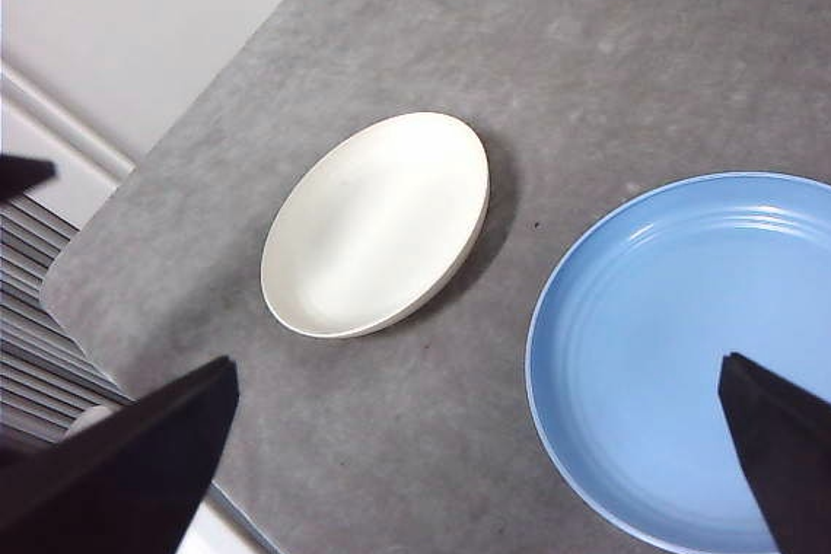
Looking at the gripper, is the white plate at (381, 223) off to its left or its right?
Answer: Left.
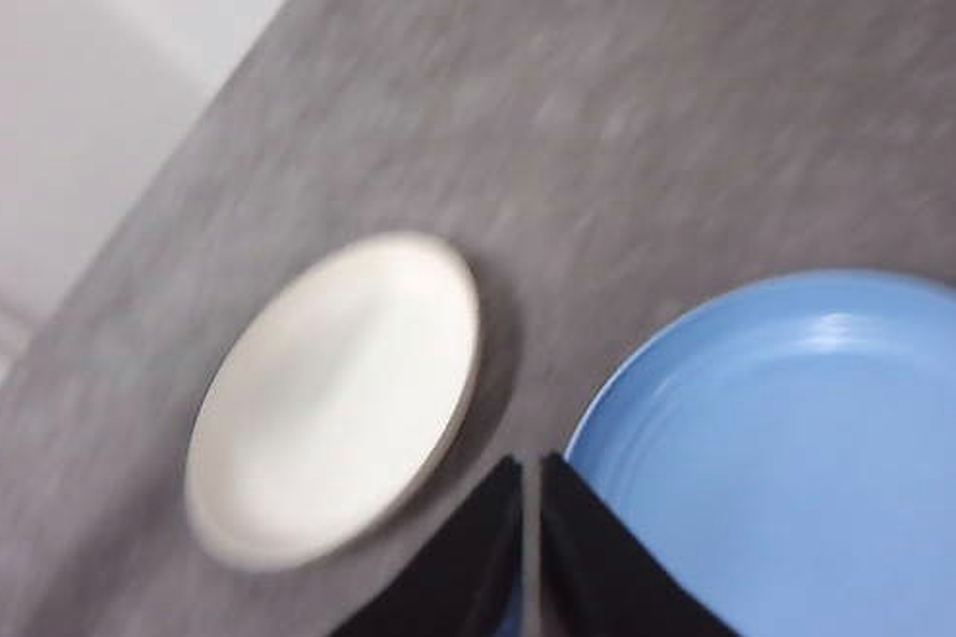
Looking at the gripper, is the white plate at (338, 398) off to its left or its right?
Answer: Left.
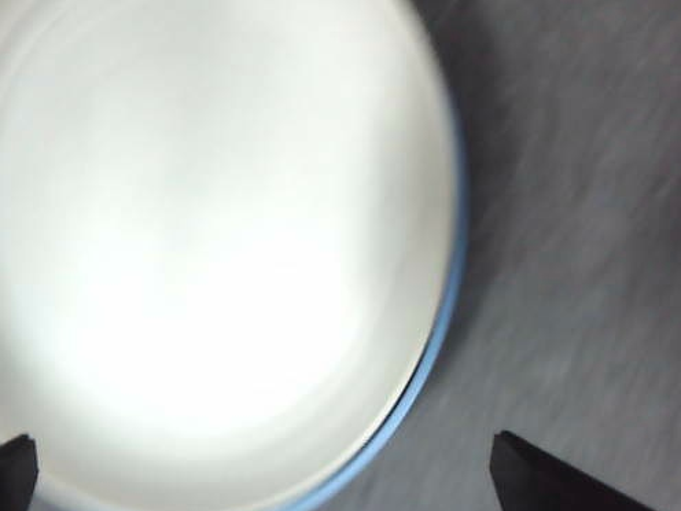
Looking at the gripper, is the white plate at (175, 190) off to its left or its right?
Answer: Left.
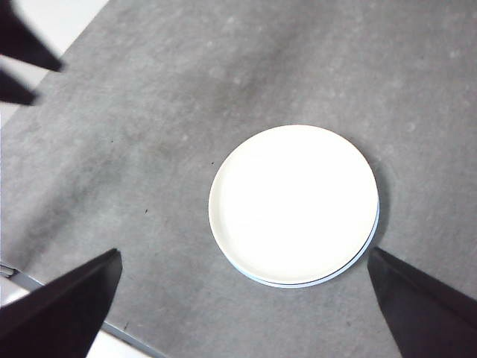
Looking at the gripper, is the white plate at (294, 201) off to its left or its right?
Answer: Right.
